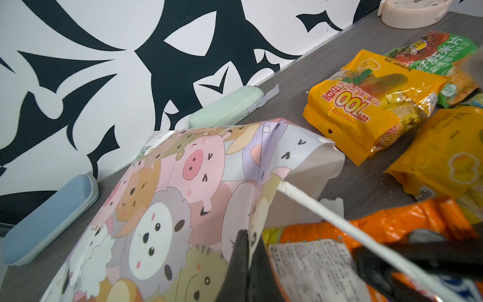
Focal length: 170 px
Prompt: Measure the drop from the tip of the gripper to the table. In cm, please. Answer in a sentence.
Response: I'd estimate 17 cm.

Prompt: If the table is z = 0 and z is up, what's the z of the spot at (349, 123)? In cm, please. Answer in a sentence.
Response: Its height is 5 cm.

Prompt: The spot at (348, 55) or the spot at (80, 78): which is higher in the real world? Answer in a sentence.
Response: It's the spot at (80, 78).

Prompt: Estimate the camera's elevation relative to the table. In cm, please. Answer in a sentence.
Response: It's 28 cm up.

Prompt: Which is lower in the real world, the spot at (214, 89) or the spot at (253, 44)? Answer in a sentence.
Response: It's the spot at (214, 89).

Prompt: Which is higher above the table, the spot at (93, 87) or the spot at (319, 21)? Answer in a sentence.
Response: It's the spot at (93, 87).

